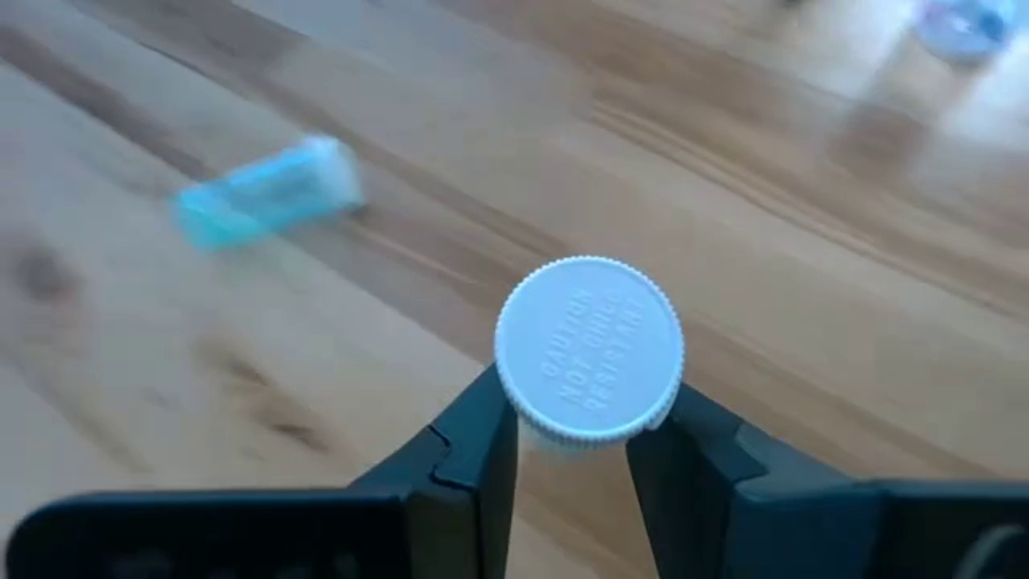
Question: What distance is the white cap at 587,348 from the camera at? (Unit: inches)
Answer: Approx. 2.8 inches

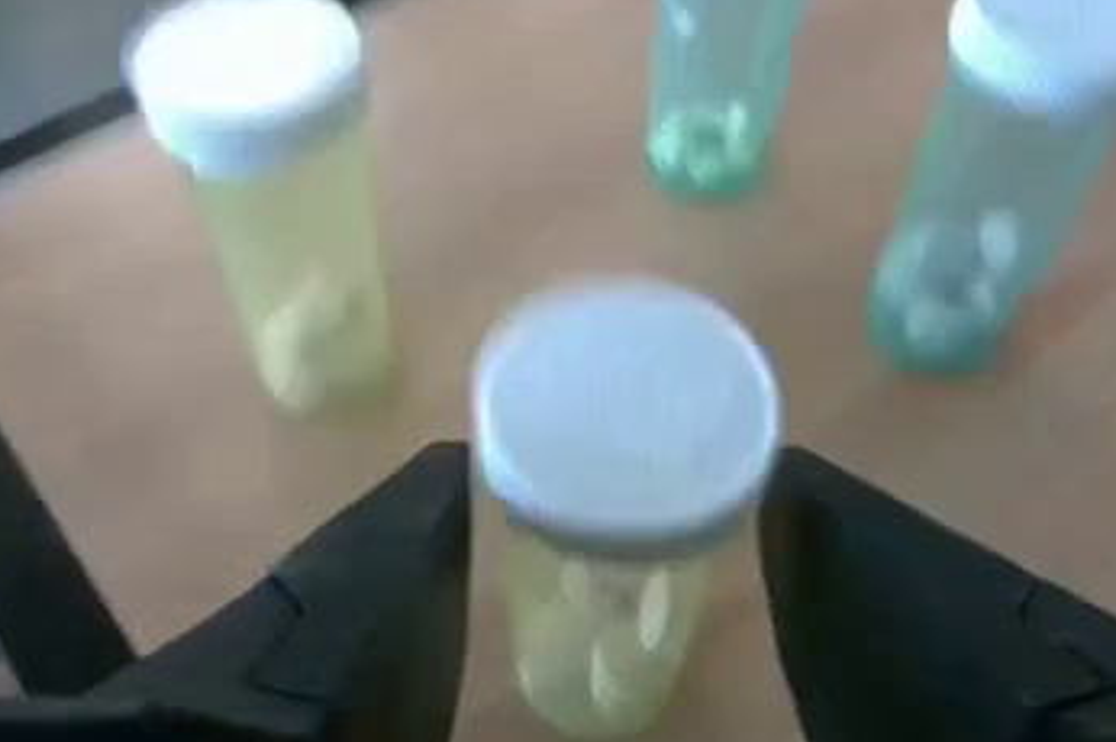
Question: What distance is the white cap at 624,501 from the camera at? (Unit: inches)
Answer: Approx. 3.4 inches

